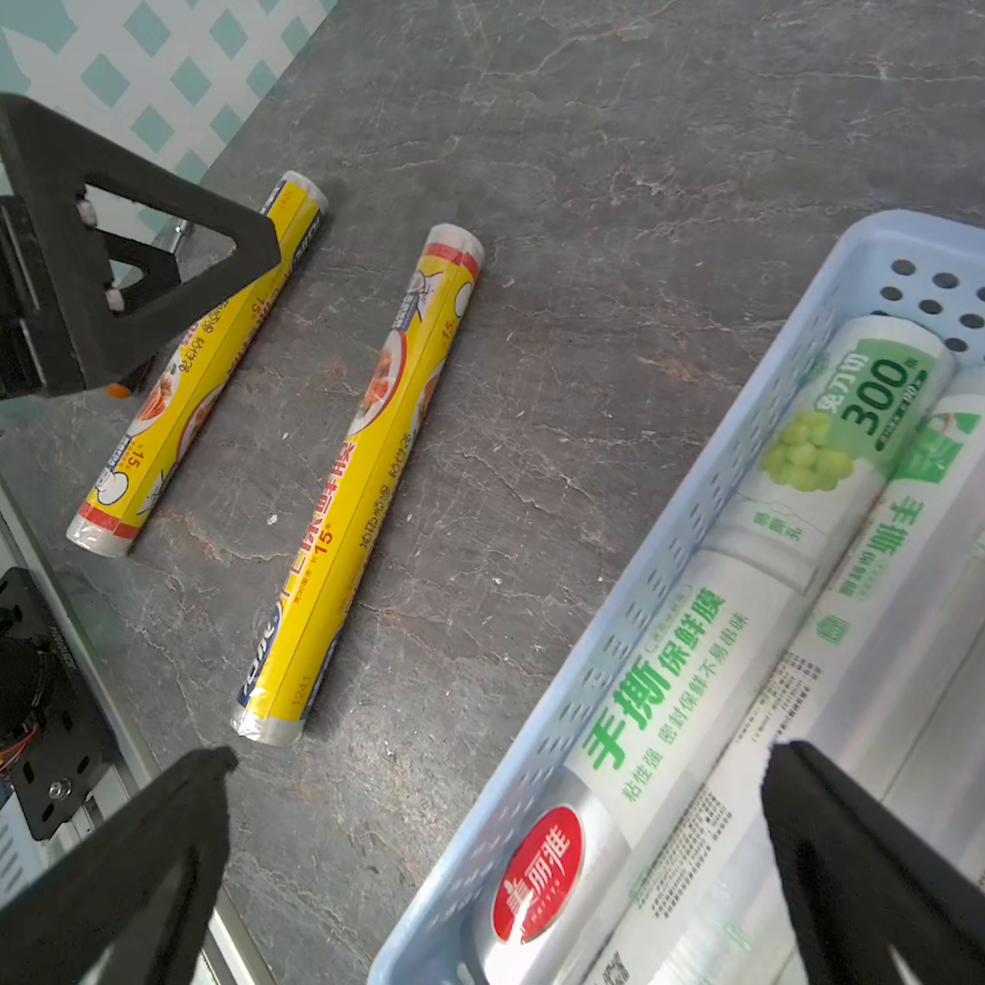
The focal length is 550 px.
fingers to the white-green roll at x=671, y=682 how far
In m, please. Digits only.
0.146
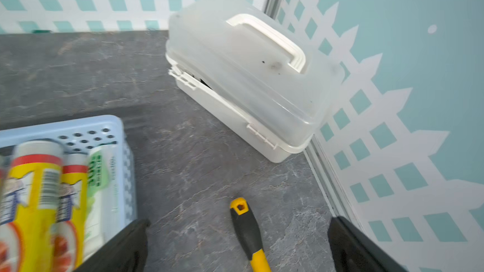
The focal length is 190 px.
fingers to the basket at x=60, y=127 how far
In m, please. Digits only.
0.246
